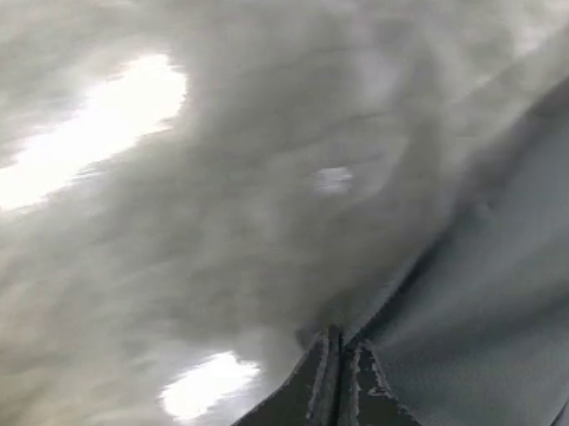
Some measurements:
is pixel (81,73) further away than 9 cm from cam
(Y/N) Y.
